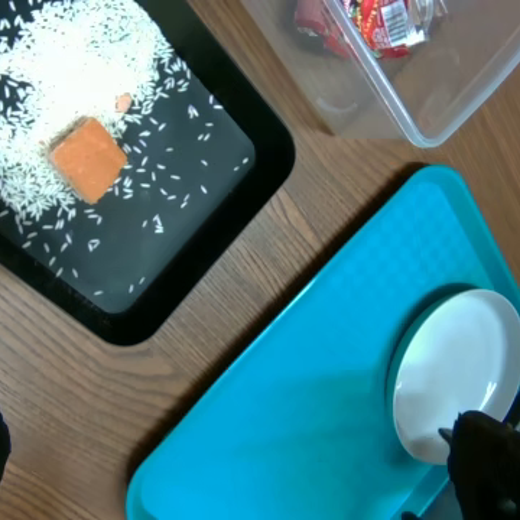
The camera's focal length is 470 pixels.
For a student exercise: find the displacement, in the gripper frame, from the fingertips to the teal tray at (280, 449).
right: 4.6 cm, then down: 26.3 cm, then forward: 23.0 cm

Are the gripper fingertips closer than 30 cm to the black tray at (123, 312)?
yes

